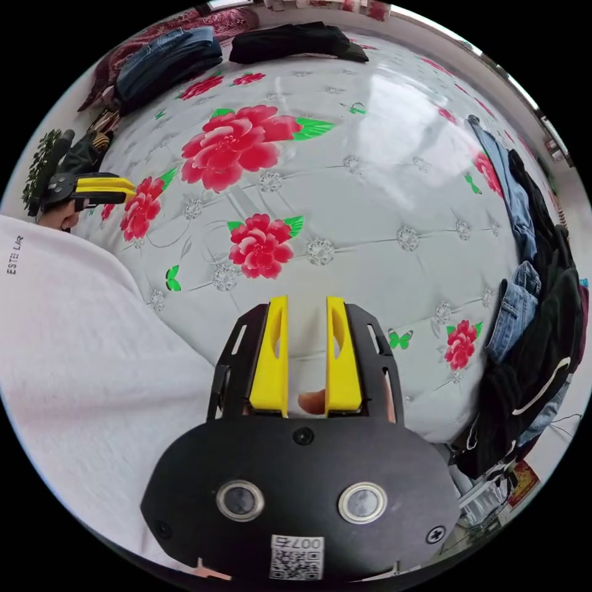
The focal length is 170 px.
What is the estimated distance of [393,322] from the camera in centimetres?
17.5

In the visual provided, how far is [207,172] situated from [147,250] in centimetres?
13.8

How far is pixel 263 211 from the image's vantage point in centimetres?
17.4

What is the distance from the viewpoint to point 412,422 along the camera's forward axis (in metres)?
0.177

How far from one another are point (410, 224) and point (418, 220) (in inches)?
0.59

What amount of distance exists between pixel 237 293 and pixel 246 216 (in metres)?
0.088

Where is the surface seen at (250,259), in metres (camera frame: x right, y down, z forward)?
(-0.052, -0.045, 0.178)

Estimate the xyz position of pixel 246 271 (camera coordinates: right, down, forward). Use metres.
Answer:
(-0.056, -0.032, 0.179)

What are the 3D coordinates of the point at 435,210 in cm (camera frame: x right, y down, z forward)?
(17.7, -11.7, 16.2)

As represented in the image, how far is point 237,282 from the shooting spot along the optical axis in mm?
180

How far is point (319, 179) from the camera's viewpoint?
0.168m

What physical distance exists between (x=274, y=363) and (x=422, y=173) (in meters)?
0.283

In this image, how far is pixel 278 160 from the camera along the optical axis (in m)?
0.170

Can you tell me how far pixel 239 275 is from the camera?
17.9 centimetres

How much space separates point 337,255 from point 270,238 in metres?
0.073

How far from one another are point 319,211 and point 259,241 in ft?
0.239

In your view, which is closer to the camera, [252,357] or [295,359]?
[252,357]

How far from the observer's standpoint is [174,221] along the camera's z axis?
0.182m

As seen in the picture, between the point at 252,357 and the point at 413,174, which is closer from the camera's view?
the point at 252,357

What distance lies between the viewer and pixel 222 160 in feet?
0.572

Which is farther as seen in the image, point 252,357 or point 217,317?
point 217,317
